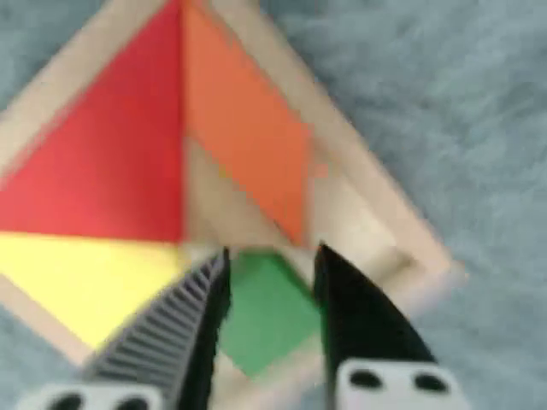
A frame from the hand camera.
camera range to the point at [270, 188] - 10 centimeters
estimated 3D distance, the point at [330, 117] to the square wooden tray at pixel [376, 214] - 3 centimeters
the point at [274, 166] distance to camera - 9 centimeters
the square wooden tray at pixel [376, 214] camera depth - 10 centimeters
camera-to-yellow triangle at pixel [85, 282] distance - 11 centimeters
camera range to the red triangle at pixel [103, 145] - 9 centimeters
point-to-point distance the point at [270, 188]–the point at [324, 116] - 2 centimeters
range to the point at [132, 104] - 9 centimeters
